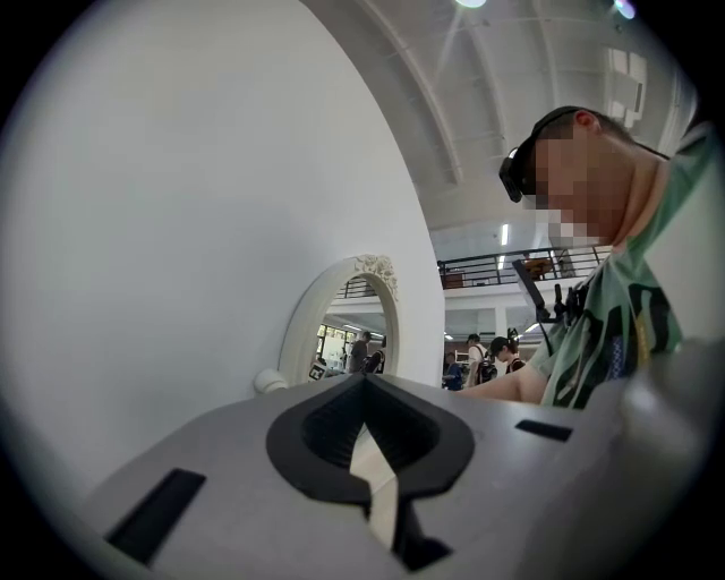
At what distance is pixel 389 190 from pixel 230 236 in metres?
0.88

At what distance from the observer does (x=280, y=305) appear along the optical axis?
1.150ft

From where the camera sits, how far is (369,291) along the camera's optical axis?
664 mm

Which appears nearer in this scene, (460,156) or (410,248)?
(410,248)

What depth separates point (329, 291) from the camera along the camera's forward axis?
41.0cm

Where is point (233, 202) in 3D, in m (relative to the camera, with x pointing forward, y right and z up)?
(0.268, -0.254, 0.173)

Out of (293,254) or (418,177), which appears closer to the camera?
(293,254)

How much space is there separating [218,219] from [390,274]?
54.9cm

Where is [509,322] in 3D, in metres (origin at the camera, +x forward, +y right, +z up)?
(3.256, 3.422, -0.764)

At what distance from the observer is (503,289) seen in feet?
8.94

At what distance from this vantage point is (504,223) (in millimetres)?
3862

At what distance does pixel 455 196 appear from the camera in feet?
12.85

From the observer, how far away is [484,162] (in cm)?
303.3

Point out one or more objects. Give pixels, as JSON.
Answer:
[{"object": "mirror", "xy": [341, 330]}]

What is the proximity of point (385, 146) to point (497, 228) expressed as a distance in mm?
4863

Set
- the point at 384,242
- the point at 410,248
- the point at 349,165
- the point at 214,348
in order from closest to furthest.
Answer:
the point at 214,348
the point at 349,165
the point at 384,242
the point at 410,248

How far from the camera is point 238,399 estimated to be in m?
0.25

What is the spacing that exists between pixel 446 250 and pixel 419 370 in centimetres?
508.4
